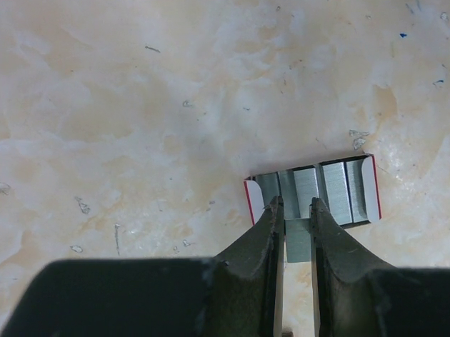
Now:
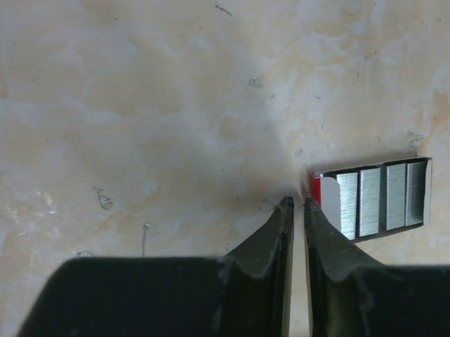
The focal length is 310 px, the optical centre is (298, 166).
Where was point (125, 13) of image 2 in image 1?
[78, 65]
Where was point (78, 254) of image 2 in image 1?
[71, 247]
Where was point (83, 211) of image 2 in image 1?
[70, 215]
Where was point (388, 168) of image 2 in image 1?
[324, 168]
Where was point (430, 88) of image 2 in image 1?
[368, 85]
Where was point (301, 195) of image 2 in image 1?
[244, 197]
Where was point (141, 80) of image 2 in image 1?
[97, 113]
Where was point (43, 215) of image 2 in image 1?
[44, 219]
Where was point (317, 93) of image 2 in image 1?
[246, 106]
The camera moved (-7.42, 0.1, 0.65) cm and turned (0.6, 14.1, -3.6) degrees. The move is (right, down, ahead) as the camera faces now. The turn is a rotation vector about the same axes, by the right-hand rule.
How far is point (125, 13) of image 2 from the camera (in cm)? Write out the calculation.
Same point in image 1: (78, 65)
Lens distortion: small
Corrected for the turn = (78, 65) rotated by (-0.6, -14.1, 3.6) degrees = (-54, 24)
Disparity in x = -54 − 125 = -179 px
Pixels from centre = -54 − 298 = -352 px
Depth = (focal length × move right − pixels from centre × move ahead) ÷ disparity = (310 × (-7.42) − (-352) × 0.65) ÷ (-179) = (-2300.2 − (-228.8)) ÷ (-179) = -2071.4 ÷ (-179) = 11.6 cm
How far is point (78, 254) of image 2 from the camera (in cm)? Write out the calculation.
Same point in image 1: (71, 247)
Lens distortion: small
Corrected for the turn = (71, 247) rotated by (-0.6, -14.1, 3.6) degrees = (-83, 251)
Disparity in x = -83 − 78 = -161 px
Pixels from centre = -83 − 298 = -381 px
Depth = (focal length × move right − pixels from centre × move ahead) ÷ disparity = (310 × (-7.42) − (-381) × 0.65) ÷ (-161) = (-2300.2 − (-247.65)) ÷ (-161) = -2052.55 ÷ (-161) = 12.7 cm
